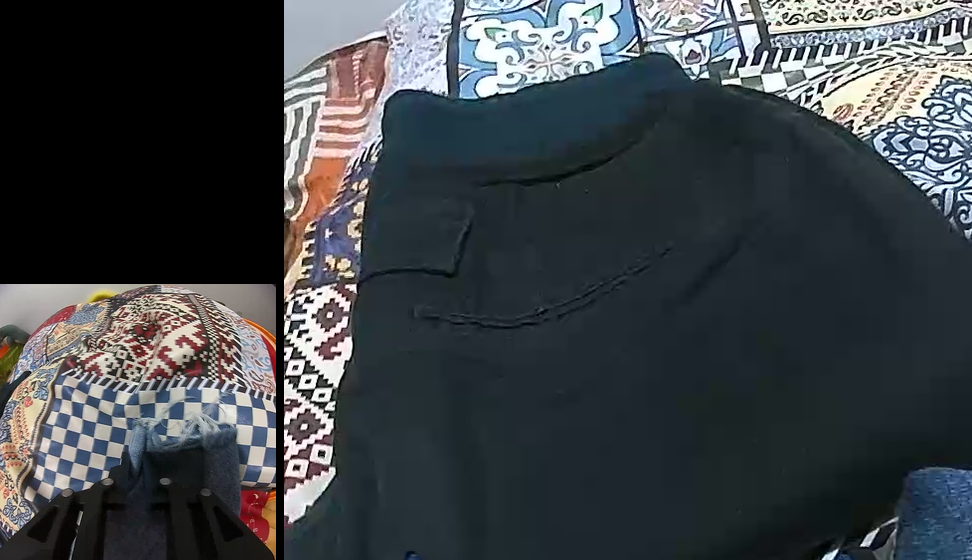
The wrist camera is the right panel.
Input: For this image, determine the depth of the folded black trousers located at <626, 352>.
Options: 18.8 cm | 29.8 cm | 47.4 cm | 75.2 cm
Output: 18.8 cm
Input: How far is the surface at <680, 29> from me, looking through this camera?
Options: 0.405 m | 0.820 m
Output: 0.405 m
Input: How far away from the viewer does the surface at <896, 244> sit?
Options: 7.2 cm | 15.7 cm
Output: 15.7 cm
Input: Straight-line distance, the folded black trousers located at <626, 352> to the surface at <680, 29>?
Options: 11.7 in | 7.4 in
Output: 11.7 in
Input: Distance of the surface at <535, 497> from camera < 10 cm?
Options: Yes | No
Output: No
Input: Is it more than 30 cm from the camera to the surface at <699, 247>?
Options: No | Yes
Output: No
